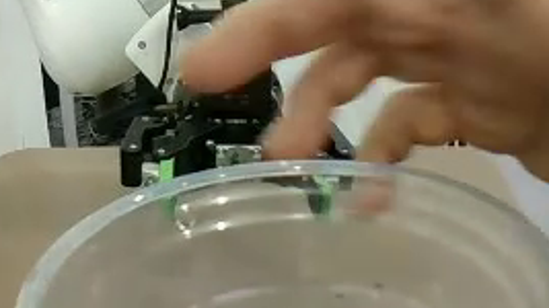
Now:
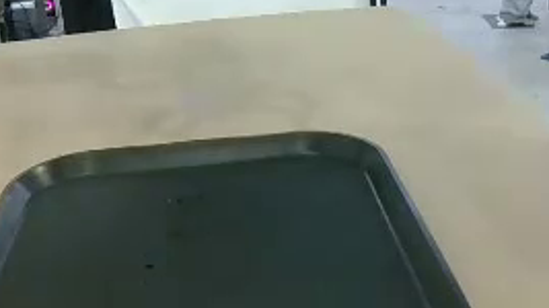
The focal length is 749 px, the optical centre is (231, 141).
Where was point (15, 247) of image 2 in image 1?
out of view
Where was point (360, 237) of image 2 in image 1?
out of view
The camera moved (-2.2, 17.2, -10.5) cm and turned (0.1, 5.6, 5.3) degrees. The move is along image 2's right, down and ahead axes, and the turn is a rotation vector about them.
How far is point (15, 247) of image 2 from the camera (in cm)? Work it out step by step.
Match in image 1: out of view, so can't triangulate
Depth ≈ 42.8 cm
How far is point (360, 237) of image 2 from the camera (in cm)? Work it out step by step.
Match in image 1: out of view, so can't triangulate
Depth ≈ 39.5 cm
